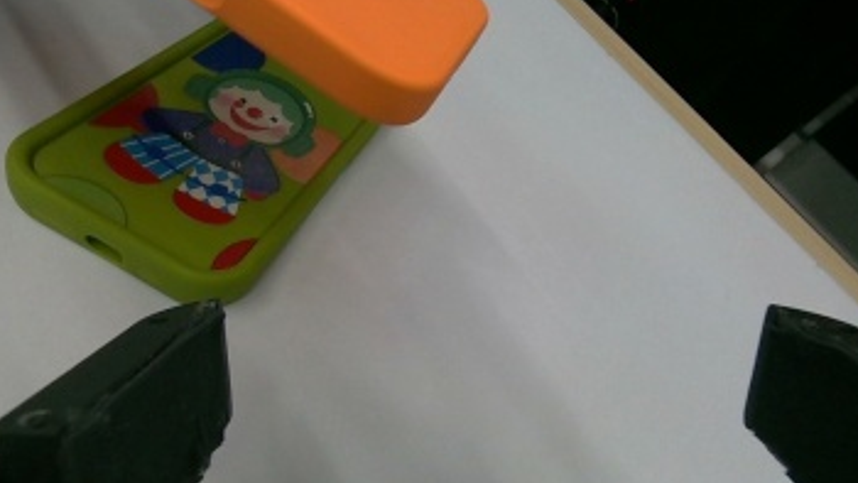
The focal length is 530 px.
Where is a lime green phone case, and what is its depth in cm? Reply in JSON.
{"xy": [180, 172], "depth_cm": 16.7}
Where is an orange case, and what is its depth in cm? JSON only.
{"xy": [373, 38], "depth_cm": 10.3}
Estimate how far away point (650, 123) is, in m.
0.349
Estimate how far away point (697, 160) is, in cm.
34.7
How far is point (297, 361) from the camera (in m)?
0.161
